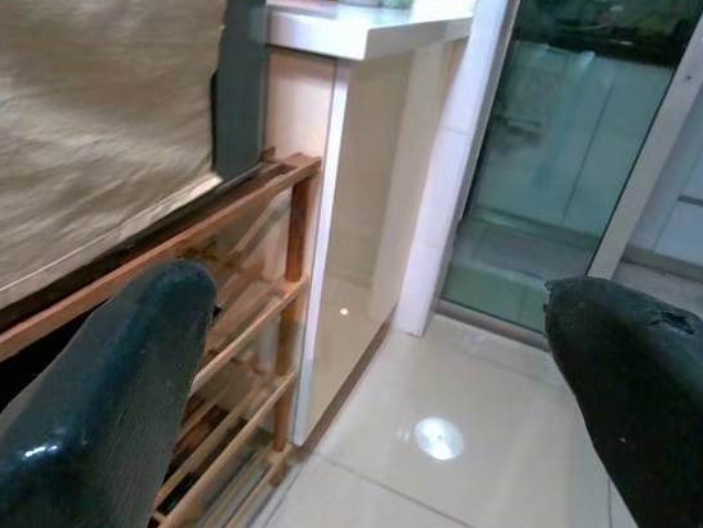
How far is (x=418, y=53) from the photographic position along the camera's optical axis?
80.0 centimetres

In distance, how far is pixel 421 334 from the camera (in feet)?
4.25

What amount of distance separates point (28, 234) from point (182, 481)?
1.679ft

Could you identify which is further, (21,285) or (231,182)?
(231,182)

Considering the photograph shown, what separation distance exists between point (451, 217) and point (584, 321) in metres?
1.08

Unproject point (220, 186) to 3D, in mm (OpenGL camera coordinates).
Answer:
(-125, 74, -486)

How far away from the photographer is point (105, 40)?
312 mm

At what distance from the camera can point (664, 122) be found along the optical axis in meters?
1.04

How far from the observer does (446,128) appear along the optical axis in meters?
1.06

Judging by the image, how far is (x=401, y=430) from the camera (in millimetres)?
1049

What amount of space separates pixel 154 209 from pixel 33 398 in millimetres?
371

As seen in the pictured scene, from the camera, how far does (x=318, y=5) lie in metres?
0.74

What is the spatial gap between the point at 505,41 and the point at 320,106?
1.992 feet

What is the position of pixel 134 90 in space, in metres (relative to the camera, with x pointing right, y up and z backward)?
(-0.151, 0.121, -0.350)

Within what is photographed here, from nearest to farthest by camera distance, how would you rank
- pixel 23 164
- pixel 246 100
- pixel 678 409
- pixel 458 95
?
pixel 678 409
pixel 23 164
pixel 246 100
pixel 458 95

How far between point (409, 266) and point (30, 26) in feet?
3.31

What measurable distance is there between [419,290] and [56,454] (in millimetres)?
1203

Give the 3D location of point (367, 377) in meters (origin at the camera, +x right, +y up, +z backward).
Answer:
(0.034, -0.251, -1.155)

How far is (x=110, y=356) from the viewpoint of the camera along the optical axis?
0.07 metres

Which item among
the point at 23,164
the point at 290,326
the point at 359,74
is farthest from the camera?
the point at 290,326

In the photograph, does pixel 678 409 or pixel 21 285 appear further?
pixel 21 285

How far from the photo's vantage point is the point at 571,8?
3.330 feet

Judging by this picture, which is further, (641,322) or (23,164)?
(23,164)
